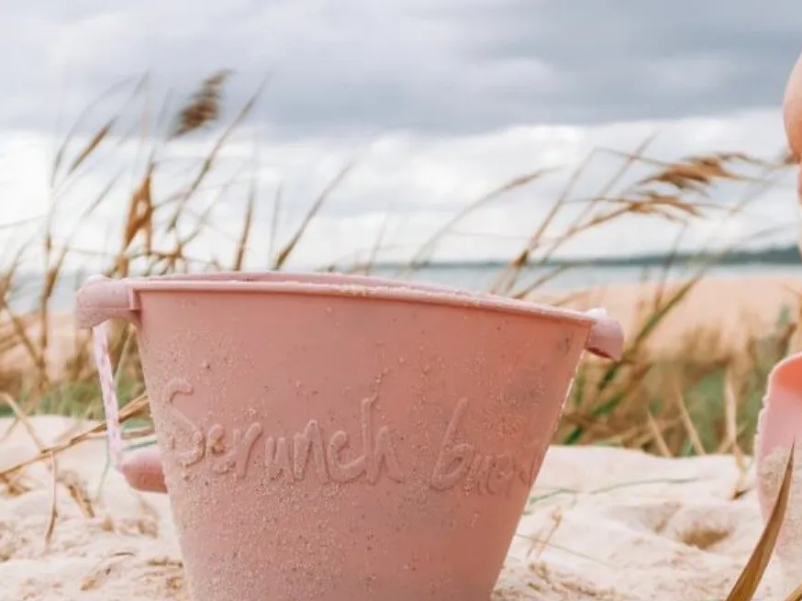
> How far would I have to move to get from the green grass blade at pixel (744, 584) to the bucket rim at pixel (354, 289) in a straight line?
6.9 inches
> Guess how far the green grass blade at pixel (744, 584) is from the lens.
24.5 inches
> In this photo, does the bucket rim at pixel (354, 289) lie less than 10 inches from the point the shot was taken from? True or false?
false
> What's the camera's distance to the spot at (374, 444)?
27.0 inches
